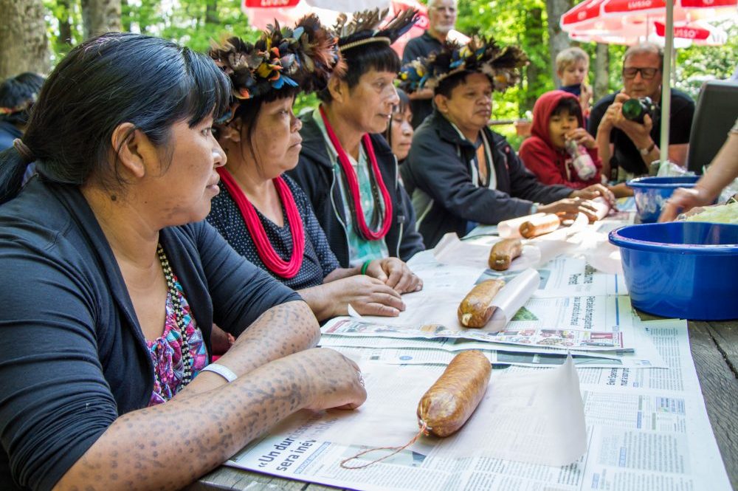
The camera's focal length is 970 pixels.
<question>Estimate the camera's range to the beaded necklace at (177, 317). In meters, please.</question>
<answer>1.34m</answer>
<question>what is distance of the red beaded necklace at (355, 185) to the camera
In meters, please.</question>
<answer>2.25m</answer>
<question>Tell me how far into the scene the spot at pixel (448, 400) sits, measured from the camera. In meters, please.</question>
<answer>1.12m</answer>
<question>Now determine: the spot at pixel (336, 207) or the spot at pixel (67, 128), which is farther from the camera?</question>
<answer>the spot at pixel (336, 207)</answer>
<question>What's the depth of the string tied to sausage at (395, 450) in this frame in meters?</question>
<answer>1.10m</answer>
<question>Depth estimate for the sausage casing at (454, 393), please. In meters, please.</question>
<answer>1.13m</answer>
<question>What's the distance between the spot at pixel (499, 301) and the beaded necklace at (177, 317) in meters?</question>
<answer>0.50m</answer>
